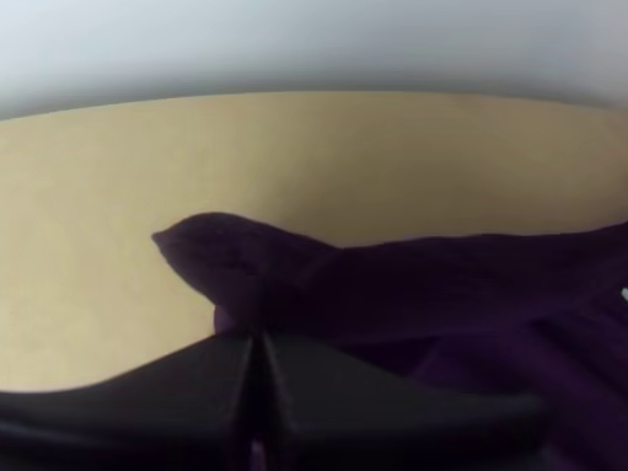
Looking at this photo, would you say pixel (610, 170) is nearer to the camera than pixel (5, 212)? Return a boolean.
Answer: false
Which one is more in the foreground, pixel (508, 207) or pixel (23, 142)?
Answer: pixel (23, 142)
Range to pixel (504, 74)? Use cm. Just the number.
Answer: 55.7
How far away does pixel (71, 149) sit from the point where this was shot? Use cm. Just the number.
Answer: 27.3
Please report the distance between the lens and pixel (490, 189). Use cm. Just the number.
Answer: 35.6
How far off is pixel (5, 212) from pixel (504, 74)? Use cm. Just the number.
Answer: 63.5
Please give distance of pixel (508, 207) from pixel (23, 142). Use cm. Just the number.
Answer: 40.8
